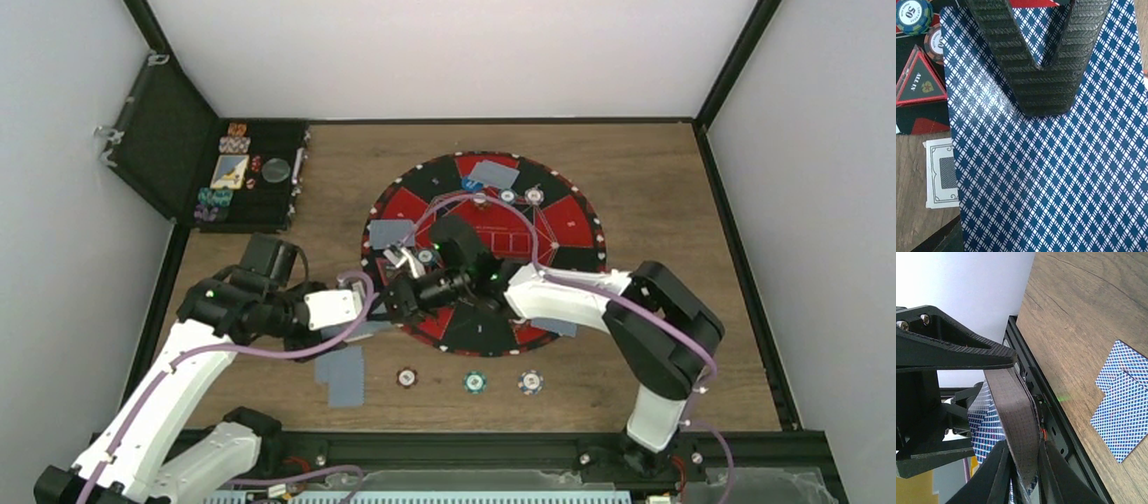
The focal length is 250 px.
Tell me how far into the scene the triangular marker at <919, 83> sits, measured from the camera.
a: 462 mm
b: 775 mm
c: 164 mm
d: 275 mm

d

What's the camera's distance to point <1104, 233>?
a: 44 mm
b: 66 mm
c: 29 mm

b

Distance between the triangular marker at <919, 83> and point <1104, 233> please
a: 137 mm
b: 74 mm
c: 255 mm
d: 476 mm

c

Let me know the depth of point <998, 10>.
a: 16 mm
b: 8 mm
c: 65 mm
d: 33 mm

c

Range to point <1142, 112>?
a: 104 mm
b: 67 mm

b

